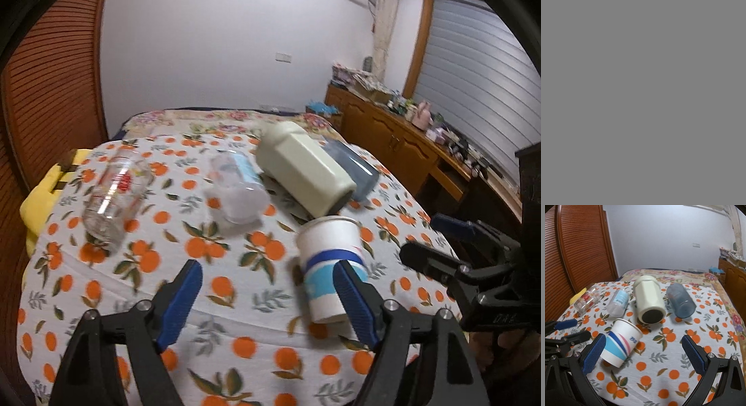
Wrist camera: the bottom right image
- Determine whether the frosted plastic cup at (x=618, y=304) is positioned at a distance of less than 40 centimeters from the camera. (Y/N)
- Y
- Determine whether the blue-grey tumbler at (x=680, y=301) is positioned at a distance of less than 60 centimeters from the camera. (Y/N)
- Y
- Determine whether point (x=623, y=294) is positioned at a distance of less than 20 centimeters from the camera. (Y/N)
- N
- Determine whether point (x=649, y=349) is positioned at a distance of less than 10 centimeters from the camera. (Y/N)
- N
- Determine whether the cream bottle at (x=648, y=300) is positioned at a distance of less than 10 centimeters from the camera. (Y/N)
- N
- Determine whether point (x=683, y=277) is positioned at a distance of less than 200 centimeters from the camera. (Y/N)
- Y
